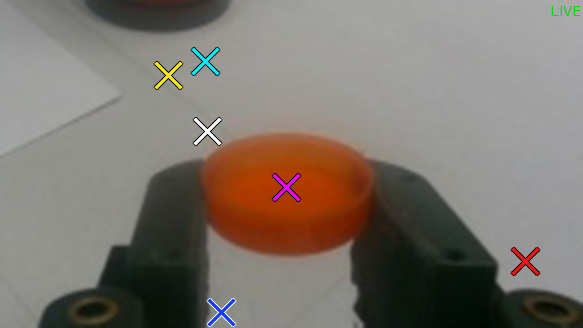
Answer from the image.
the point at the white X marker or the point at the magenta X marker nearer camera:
the point at the magenta X marker
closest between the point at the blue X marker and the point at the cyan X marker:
the point at the blue X marker
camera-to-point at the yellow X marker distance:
23.8 centimeters
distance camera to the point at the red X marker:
19.7 centimeters
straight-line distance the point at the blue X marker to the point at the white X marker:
7.4 centimeters
